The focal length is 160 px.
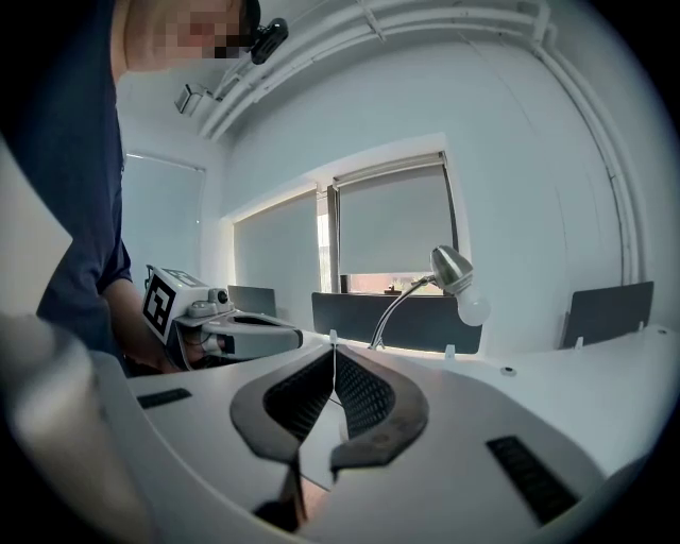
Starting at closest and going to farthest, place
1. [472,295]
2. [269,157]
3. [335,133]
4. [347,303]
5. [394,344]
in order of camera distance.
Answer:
[472,295]
[394,344]
[347,303]
[335,133]
[269,157]

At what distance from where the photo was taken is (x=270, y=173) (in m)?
1.151

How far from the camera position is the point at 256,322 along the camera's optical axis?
0.659 ft

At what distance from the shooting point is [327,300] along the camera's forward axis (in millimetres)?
839

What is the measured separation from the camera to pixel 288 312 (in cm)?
130.8

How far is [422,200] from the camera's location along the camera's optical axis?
0.830 m

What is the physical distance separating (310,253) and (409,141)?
0.940 meters

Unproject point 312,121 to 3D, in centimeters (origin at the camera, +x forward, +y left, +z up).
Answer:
(94.7, 19.1, 110.0)

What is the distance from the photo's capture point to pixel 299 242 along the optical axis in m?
1.219

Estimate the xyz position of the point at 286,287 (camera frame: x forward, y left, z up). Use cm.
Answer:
(130.6, 43.7, -15.7)

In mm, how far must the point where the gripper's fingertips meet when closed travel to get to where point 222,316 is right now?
151

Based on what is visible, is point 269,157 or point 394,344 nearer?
point 394,344

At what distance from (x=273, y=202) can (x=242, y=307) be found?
3.263 ft

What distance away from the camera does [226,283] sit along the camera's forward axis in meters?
1.700

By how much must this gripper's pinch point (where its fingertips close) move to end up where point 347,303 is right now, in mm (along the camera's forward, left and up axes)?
(671, -53, -117)

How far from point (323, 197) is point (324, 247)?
1.302ft

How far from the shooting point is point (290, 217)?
125.7 cm

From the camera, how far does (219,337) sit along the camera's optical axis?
0.427 feet

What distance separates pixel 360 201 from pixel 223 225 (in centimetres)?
165.9

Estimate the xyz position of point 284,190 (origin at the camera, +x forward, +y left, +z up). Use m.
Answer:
(1.182, 0.435, 0.626)

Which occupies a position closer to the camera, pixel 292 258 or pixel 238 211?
pixel 292 258

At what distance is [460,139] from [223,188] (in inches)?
89.99

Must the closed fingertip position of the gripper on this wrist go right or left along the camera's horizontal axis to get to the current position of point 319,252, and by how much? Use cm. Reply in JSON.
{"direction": "left", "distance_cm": 13.0}

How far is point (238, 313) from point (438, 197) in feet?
3.387

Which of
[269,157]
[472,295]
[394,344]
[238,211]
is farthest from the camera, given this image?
[238,211]

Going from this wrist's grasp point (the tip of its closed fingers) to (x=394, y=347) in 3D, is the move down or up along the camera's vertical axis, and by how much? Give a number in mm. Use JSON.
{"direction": "down", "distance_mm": 309}
